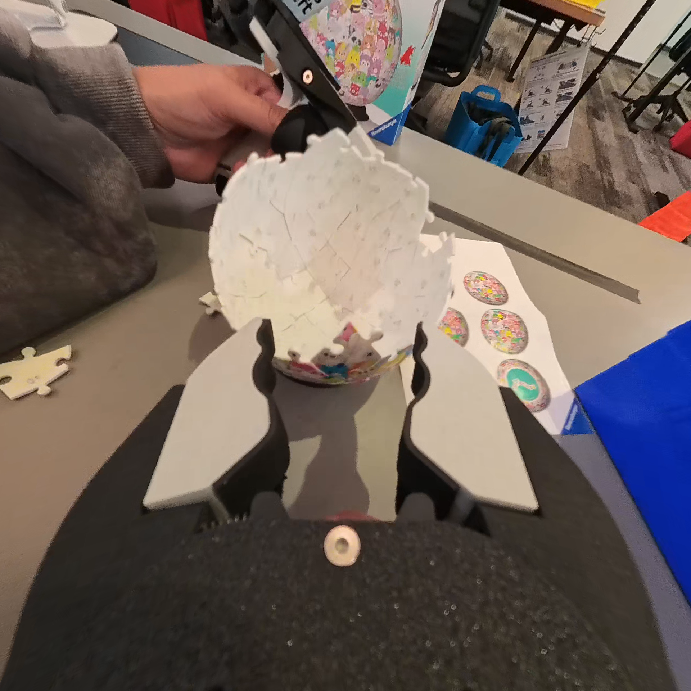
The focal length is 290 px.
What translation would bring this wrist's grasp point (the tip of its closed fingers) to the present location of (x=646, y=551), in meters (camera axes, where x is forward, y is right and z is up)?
(0.043, 0.194, -0.142)

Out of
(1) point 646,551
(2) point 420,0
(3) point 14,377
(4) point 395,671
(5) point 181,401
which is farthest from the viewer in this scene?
(2) point 420,0

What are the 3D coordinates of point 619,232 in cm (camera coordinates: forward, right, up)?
(39.1, 36.9, 15.3)

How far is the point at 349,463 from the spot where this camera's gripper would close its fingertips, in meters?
0.090

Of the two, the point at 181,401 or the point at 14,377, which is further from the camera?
the point at 14,377

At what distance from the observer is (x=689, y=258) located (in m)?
0.393

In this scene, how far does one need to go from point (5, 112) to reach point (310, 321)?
0.580 ft

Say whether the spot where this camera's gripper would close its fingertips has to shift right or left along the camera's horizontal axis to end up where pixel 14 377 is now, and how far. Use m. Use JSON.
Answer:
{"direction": "left", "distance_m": 0.187}

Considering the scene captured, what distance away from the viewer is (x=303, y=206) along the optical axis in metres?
0.167

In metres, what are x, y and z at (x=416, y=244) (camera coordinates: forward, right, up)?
(0.163, 0.040, 0.057)

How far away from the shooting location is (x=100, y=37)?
0.369 meters

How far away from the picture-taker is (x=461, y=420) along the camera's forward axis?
77 mm

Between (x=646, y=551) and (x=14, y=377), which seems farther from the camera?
(x=646, y=551)

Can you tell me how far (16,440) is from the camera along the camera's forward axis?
0.497 feet

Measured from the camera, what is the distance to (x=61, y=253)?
0.568ft

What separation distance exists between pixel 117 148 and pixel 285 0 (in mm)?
151

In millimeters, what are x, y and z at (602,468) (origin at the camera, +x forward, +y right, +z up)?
(210, 186, -89)

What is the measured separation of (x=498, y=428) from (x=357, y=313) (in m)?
0.127

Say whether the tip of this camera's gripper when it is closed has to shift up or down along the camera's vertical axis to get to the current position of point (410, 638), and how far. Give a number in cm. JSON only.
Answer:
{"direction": "down", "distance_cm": 5.1}

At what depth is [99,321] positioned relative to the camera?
0.191 metres

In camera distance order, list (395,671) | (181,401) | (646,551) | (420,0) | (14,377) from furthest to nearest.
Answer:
(420,0) → (646,551) → (14,377) → (181,401) → (395,671)

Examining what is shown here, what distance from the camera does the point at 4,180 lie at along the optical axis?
15.5cm

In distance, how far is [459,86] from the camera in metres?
2.507

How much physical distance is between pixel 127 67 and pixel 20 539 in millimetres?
264

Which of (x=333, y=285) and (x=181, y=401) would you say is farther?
(x=333, y=285)

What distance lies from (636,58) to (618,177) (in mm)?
3854

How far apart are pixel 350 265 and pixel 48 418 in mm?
191
